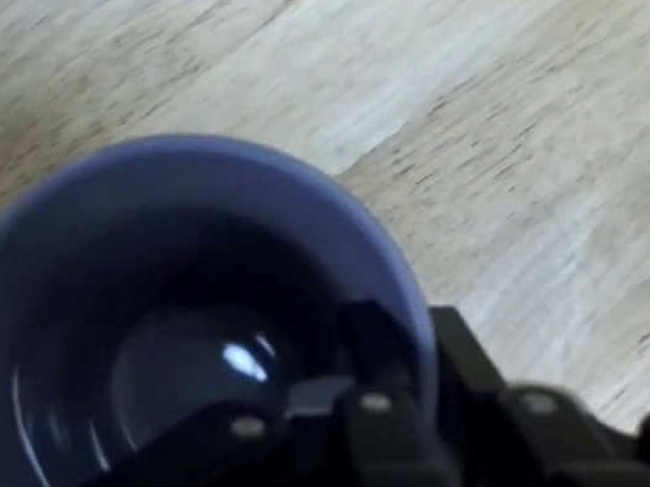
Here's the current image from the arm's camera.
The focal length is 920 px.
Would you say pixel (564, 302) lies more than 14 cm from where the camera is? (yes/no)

Yes.

